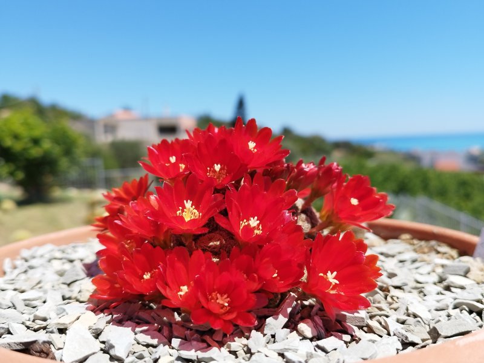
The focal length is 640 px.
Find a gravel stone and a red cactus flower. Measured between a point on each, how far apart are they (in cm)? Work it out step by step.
Gravel stone: pixel (451, 328), depth ≈ 28.9 cm
Red cactus flower: pixel (340, 273), depth ≈ 29.3 cm
Difference in the image plane ≈ 5.5 cm
Depth difference = 29.3 - 28.9 = 0.4 cm
Distance = √(difference in the image plane² + depth difference²) = √(5.5² + 0.4²) = 5.5 cm
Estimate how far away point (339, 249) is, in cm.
29.3
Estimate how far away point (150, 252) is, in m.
0.295
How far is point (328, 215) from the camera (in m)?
0.306
